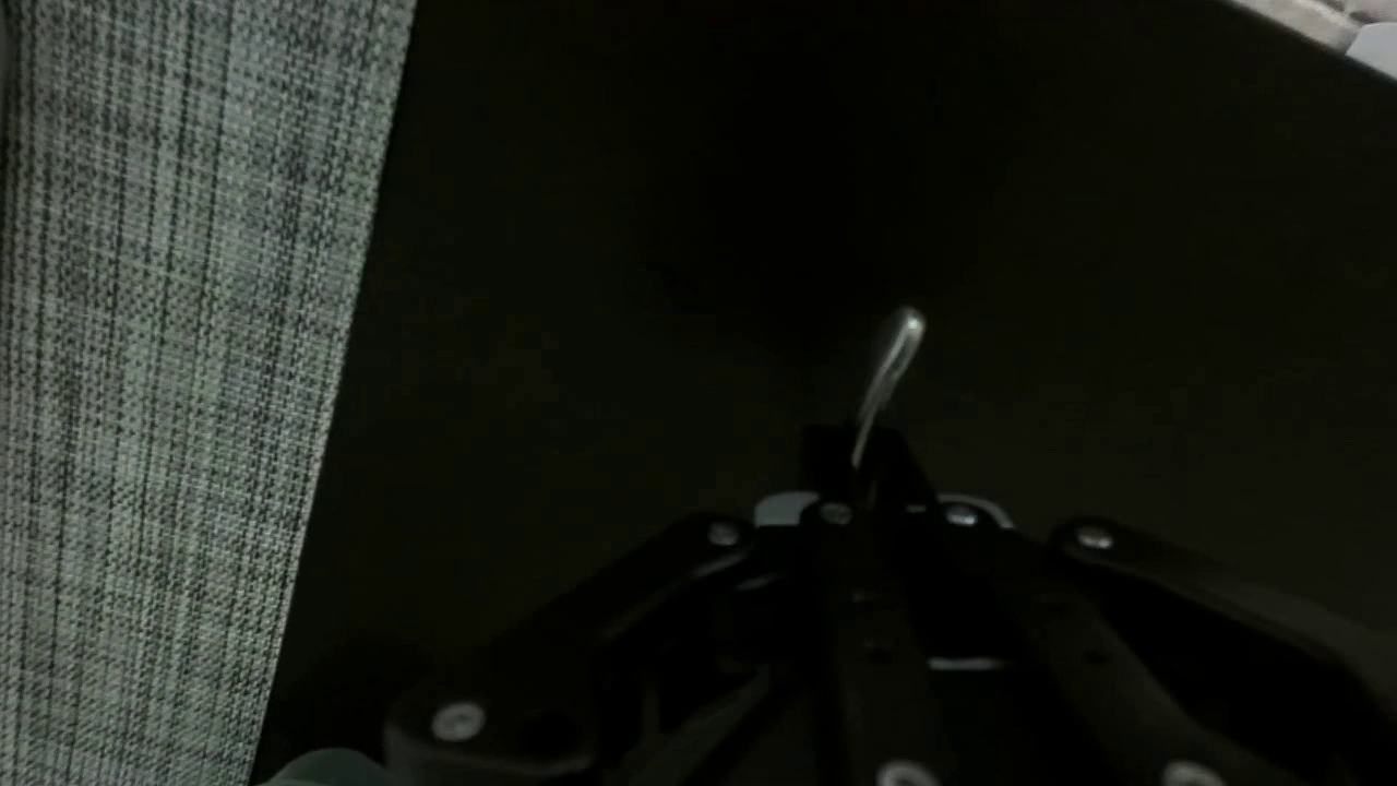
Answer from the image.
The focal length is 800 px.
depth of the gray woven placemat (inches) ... 7.6
